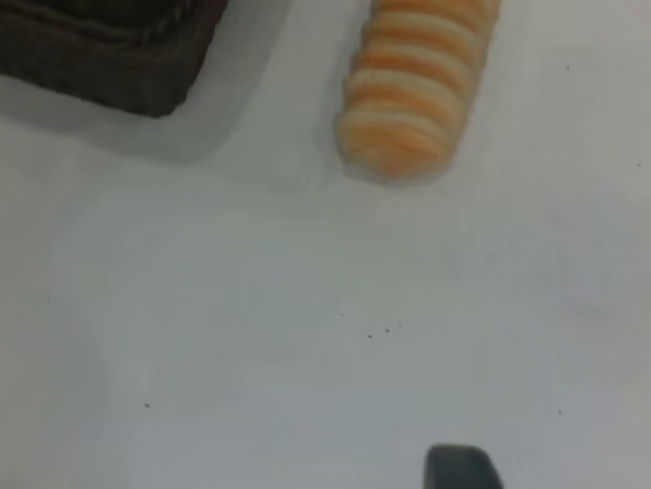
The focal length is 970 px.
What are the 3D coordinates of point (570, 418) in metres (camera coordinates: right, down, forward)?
(0.113, 0.080, 0.453)

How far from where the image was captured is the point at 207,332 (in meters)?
0.47

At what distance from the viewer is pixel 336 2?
0.54 meters

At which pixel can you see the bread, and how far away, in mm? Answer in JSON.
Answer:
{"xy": [421, 51], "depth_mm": 479}

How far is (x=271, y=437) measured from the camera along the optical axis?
447 mm

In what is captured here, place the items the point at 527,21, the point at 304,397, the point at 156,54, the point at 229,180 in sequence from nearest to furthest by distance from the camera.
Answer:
the point at 156,54
the point at 304,397
the point at 229,180
the point at 527,21

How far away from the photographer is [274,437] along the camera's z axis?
44.7 cm

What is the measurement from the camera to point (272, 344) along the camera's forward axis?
0.47 metres

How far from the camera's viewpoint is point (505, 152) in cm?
50.9

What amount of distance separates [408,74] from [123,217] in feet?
0.52

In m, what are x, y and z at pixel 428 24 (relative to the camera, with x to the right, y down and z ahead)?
(0.050, -0.108, 0.483)

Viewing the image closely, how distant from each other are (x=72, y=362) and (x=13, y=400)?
0.106ft

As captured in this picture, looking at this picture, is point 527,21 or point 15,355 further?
point 527,21

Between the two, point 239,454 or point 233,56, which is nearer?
point 239,454

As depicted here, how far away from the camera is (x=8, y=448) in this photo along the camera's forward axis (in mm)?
444

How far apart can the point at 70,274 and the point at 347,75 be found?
6.75 inches

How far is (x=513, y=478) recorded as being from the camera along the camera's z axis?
442mm

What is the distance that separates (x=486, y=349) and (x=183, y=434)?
0.488ft
